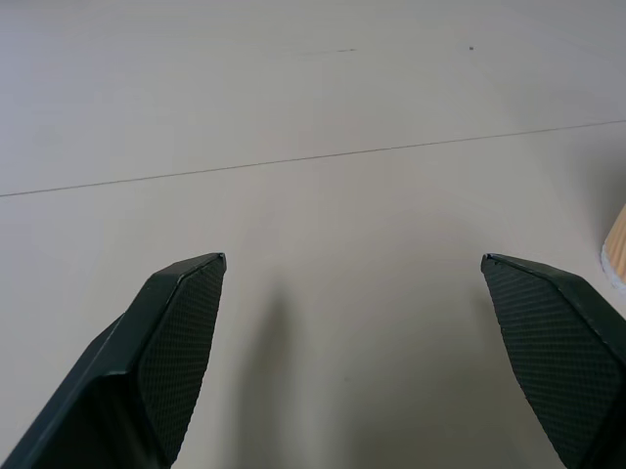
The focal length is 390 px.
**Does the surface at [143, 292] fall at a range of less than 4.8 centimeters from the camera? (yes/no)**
no

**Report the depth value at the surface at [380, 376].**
about 13.3 centimeters

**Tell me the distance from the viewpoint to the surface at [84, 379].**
about 5.6 centimeters

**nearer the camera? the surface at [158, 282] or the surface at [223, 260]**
the surface at [158, 282]

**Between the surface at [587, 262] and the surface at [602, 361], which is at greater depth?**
the surface at [587, 262]

